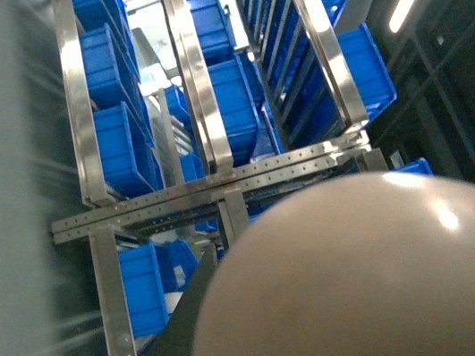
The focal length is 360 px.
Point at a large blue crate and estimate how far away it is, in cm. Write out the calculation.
Location: (233, 98)
Opposite edges: (222, 116), (254, 107)
Apparent size = sqrt((254 - 222)**2 + (116 - 107)**2) = 33 px
Real size ~ 13.6 cm
Distance = focal length * real size / apparent size = 360 * 13.6 / 33 = 148.4 cm
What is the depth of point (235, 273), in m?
0.072
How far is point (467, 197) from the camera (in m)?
0.068
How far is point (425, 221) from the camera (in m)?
0.063
